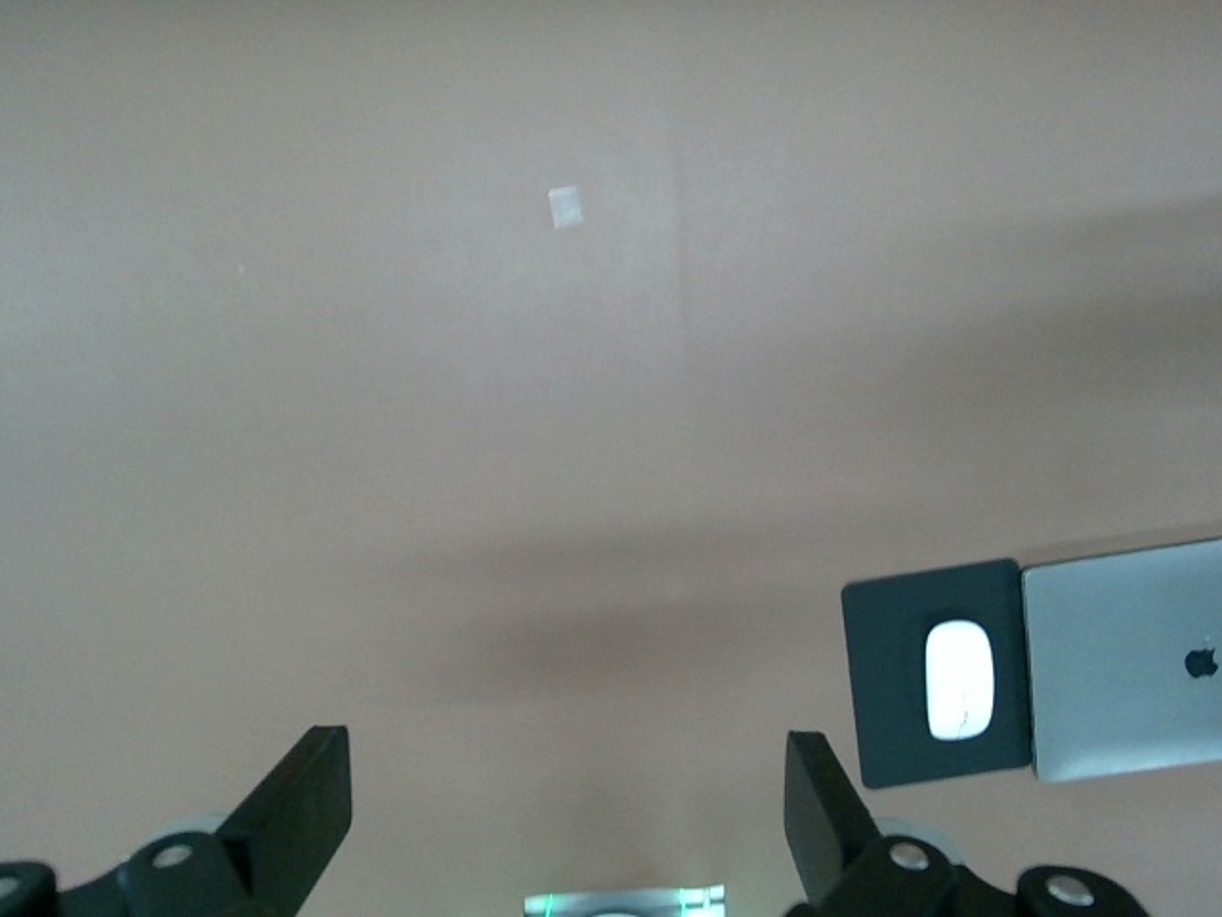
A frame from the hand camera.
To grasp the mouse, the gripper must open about 6.1 cm.
